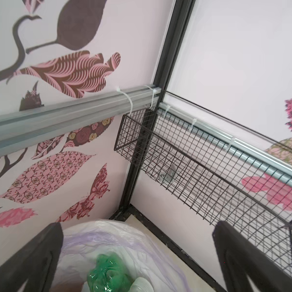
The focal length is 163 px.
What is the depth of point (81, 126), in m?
0.247
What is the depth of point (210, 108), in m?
0.390
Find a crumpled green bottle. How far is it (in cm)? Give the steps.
Pixel: (107, 273)
Edge pixels: (89, 272), (129, 272)
Size in pixels = 129 - 89 = 40 px
Actual size ~ 7.3 cm
Depth = focal length * actual size / size in pixels = 163 * 7.3 / 40 = 29.7 cm
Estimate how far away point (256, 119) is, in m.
0.348
